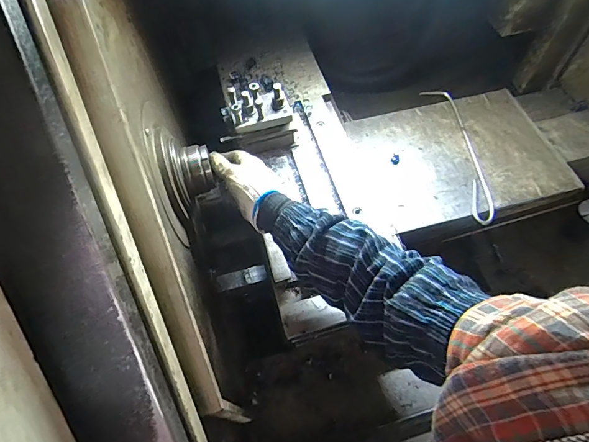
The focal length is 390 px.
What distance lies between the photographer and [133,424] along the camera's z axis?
28.9 centimetres

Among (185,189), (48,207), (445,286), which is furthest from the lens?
(185,189)

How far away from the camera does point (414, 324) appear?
337 millimetres

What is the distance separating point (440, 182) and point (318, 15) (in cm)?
70.1

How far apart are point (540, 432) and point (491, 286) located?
0.791m

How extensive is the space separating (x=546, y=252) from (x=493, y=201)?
0.329 m

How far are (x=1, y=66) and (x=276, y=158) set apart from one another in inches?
19.24

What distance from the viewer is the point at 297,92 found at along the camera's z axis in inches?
30.71

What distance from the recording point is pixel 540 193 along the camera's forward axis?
744 mm

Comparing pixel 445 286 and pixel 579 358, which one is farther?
pixel 445 286

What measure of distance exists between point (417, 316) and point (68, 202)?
282 mm

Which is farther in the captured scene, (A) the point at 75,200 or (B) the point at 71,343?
(B) the point at 71,343

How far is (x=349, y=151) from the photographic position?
777 mm

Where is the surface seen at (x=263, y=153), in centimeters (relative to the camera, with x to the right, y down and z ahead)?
(-5.5, -12.2, 69.7)

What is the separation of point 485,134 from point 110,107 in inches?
30.48

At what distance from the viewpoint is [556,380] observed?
0.204 meters

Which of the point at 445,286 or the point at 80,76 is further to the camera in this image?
the point at 445,286

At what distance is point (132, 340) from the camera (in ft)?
0.891

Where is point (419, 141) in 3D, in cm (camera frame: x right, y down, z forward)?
(26.8, -17.1, 81.7)

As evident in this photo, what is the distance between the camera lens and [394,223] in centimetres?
70.6

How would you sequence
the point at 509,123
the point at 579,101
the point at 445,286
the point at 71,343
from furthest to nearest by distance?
the point at 579,101 > the point at 509,123 > the point at 445,286 > the point at 71,343

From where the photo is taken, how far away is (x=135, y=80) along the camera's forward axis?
539mm

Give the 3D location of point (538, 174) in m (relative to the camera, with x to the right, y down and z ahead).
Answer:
(0.493, -0.093, 0.766)
